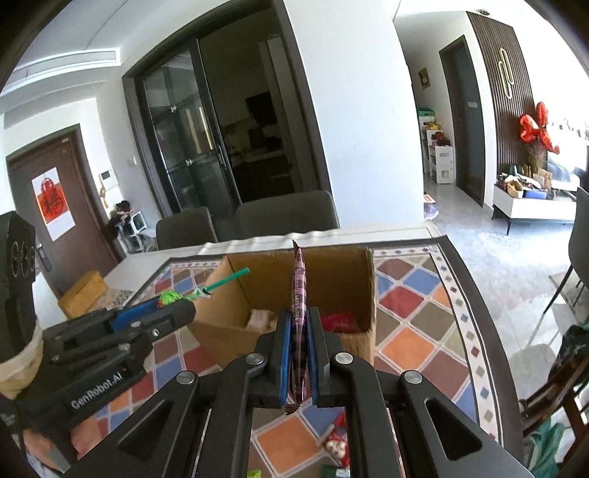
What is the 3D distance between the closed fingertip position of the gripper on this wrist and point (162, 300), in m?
0.110

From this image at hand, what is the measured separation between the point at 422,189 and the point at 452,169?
2251 mm

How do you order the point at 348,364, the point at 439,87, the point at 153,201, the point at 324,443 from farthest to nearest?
the point at 439,87, the point at 153,201, the point at 324,443, the point at 348,364

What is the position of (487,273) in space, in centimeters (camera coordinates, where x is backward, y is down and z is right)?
(-124.1, 14.4, 141.1)

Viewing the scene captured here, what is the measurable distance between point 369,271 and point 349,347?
130mm

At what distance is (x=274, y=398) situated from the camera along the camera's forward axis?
62 millimetres

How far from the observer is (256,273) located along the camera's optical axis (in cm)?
36.9

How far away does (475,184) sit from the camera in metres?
2.223

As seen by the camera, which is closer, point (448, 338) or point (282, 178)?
point (448, 338)

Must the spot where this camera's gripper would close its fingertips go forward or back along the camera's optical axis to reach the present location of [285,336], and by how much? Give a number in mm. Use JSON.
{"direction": "back", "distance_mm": 40}

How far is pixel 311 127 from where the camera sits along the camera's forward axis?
118.5 centimetres

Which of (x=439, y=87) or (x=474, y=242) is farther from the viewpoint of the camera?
(x=439, y=87)

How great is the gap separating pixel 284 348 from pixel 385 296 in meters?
0.375

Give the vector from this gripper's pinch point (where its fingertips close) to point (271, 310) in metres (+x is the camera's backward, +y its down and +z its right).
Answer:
(-0.280, 0.070, -0.049)

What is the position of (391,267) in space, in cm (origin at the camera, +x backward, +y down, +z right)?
(-48.1, 3.2, 21.0)

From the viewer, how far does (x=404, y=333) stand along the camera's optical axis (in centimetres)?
32.8

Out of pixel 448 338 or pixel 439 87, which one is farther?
pixel 439 87

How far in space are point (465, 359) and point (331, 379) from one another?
0.318 m

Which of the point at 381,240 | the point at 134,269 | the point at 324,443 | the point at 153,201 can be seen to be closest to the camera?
the point at 324,443

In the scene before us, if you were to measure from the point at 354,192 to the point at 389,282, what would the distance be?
3.376ft

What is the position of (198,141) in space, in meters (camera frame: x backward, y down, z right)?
(-1.503, -0.880, -0.778)

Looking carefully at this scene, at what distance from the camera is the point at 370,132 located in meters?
1.130

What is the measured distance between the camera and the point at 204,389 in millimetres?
64

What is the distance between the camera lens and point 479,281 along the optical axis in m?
1.215

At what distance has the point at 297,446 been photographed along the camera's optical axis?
0.700ft

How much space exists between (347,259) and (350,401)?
0.257 m

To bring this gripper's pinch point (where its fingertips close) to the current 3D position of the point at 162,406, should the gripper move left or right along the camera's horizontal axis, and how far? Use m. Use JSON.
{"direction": "left", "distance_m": 0.044}
